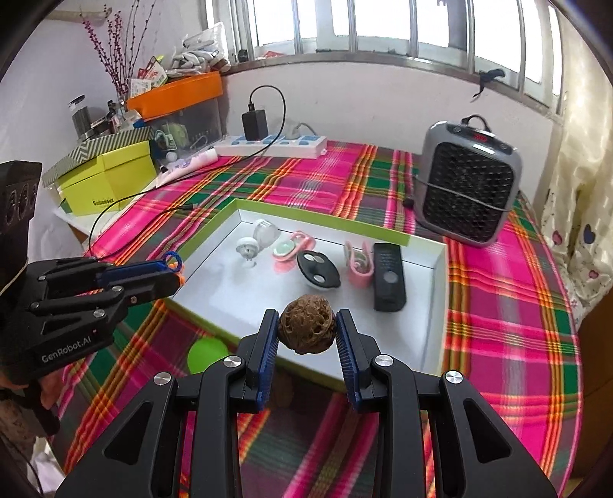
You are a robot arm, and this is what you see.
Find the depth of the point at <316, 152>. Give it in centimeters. around 41.4 centimeters
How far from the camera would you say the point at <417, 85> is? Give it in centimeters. around 37.6 centimeters
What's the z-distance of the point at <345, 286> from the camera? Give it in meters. around 0.212 meters
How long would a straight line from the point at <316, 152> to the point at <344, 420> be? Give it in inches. around 16.5 inches
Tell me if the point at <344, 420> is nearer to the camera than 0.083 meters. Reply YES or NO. NO
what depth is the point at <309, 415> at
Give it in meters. around 0.138 meters
